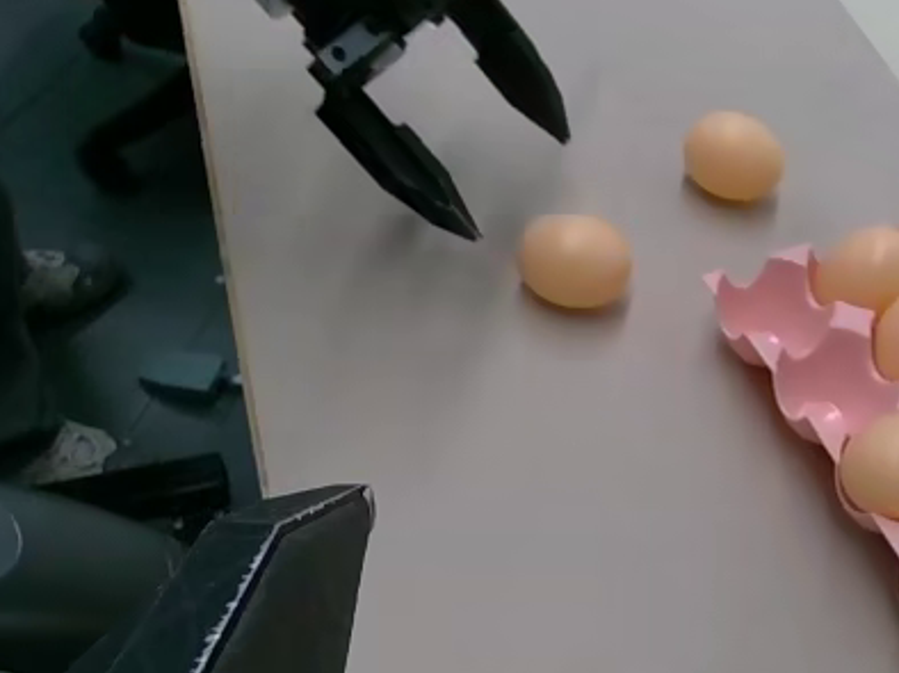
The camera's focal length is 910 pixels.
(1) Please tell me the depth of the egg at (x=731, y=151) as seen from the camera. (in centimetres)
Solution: The camera is 42.1 cm from the egg at (x=731, y=151).
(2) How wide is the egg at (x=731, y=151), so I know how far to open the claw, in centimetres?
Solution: I'd put it at 4.6 cm.
